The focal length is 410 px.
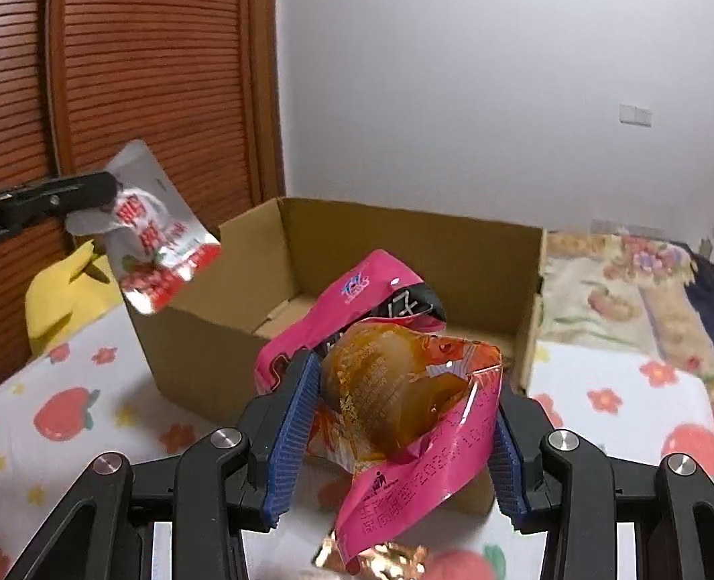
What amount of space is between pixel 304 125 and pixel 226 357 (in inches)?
89.70

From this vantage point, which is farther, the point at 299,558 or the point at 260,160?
the point at 260,160

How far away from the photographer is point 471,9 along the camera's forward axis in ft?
5.29

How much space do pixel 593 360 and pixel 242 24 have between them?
132.8 centimetres

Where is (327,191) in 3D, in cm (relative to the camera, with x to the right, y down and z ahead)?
(-18.2, -58.9, 243.4)

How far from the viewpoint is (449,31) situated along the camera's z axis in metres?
1.71

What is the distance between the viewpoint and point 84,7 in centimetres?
60.7

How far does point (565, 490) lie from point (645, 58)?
215.7 cm

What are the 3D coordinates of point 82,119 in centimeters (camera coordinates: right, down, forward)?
(-62.6, -36.0, 71.7)

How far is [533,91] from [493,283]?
5.748ft

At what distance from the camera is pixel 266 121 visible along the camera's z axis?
82.81 inches

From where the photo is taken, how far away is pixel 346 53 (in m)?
1.97

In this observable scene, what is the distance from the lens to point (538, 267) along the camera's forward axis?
0.30m

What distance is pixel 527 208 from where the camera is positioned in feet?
6.53

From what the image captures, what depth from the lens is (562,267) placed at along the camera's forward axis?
3.607ft

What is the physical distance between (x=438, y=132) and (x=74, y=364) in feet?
6.51

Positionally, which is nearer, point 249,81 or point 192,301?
point 192,301

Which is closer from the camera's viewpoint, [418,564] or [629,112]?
[418,564]

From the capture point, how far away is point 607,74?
1.49 meters

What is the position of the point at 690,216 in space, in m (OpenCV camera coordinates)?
(1.720, -0.346, 1.602)

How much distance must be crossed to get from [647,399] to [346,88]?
2.17m

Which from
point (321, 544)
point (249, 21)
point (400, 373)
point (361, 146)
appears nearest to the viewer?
point (400, 373)

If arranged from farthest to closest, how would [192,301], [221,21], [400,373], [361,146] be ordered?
[361,146] → [221,21] → [192,301] → [400,373]
